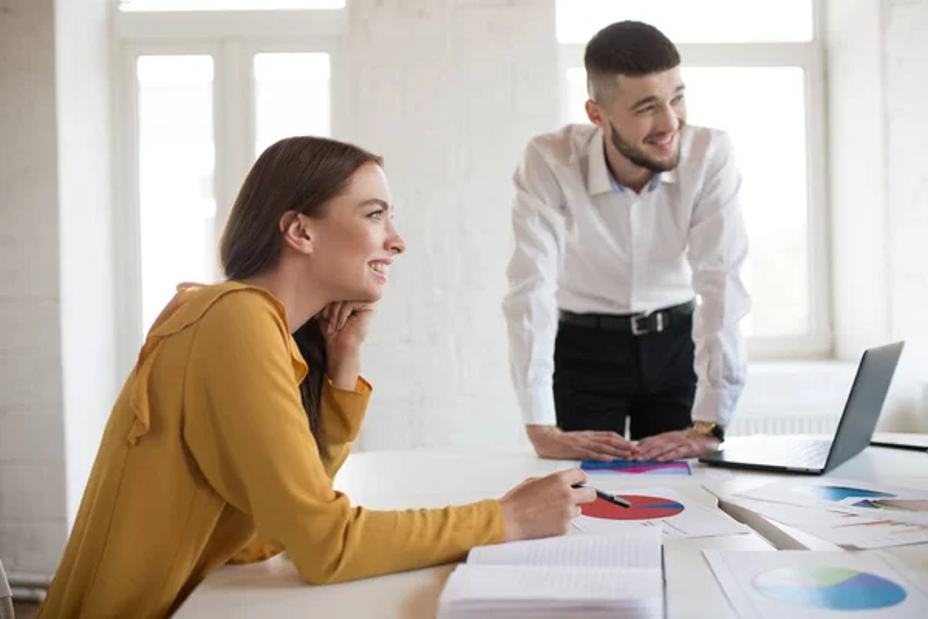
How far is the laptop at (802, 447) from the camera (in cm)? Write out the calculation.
Edges: (709, 465), (904, 343)
Physical size ≈ 42.5 cm
Size in the image = √((904 - 709)² + (465 - 343)²) = 230 px
Focal length ≈ 910 px
Distance from the camera = focal length × physical size / size in the image = 910 × 42.5 / 230 = 168.2 cm
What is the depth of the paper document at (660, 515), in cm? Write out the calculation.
Edges: (573, 521), (750, 530)
Physical size ≈ 24.3 cm
Size in the image = √((750 - 573)² + (530 - 521)²) = 177 px
Distance from the camera = focal length × physical size / size in the image = 910 × 24.3 / 177 = 124.9 cm
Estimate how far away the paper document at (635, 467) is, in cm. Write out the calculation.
Edges: (579, 467), (691, 468)
Physical size ≈ 20.1 cm
Size in the image = √((691 - 579)² + (468 - 467)²) = 112 px
Distance from the camera = focal length × physical size / size in the image = 910 × 20.1 / 112 = 163.3 cm
